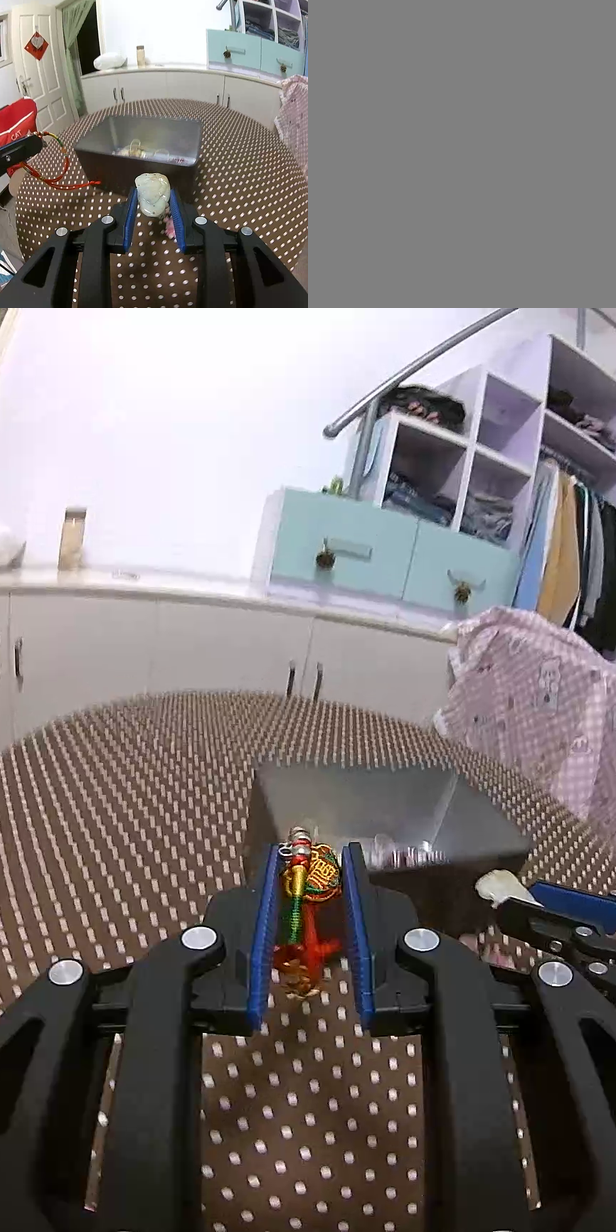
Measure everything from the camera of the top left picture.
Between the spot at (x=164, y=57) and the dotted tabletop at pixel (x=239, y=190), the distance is 1.408 m.
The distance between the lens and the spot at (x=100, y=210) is 0.170 m.
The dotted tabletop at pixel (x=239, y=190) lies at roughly 0.178 m from the camera.
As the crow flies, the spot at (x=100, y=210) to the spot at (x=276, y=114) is 1.094 m.
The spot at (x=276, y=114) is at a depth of 0.746 m.
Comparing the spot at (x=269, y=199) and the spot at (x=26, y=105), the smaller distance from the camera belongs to the spot at (x=269, y=199).
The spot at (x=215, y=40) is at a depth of 0.714 m.
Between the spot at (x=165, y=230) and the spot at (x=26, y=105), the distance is 1.062 m.
